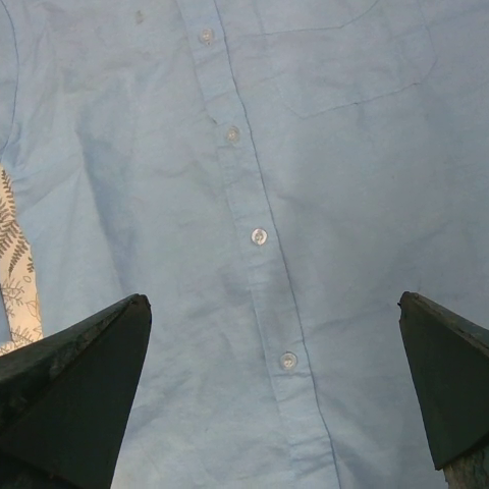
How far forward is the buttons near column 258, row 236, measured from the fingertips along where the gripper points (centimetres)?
About 13.4 centimetres.
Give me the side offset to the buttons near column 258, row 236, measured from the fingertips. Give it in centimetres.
Left by 1.3 centimetres.
